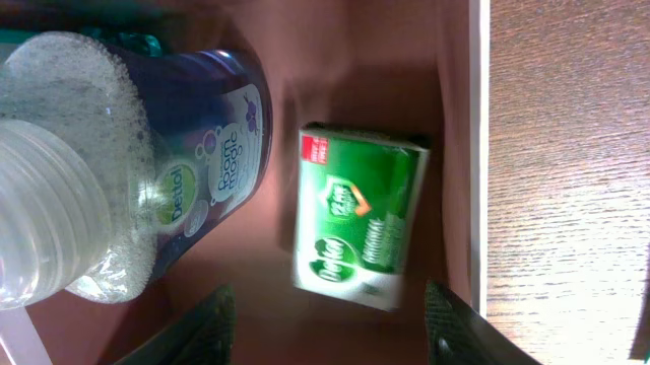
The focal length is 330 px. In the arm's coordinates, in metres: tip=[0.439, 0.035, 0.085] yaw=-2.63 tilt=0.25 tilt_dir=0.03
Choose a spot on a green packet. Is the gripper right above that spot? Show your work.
Green packet: pixel (362, 166)
Going straight down, the gripper lands at: (350, 223)
Error right in the image ≈ 0.004 m
Error up in the image ≈ 0.025 m
Image right, in the arm's axes = (cos(yaw), sin(yaw)) = (cos(-2.63), sin(-2.63)) = (-0.872, -0.490)
Image up, in the arm's axes = (-sin(yaw), cos(yaw)) = (0.490, -0.872)
Move = error right × image right + error up × image up = 0.004 × (-0.872, -0.490) + 0.025 × (0.490, -0.872) = (0.009, -0.024) m
Goal = tip + move = (0.439, 0.035) + (0.009, -0.024) = (0.448, 0.011) m
Distance to move = √(0.009² + (-0.024)²) = 0.026 m
Lined up (within 0.02 m)? 0.026 ≥ 0.02, so no
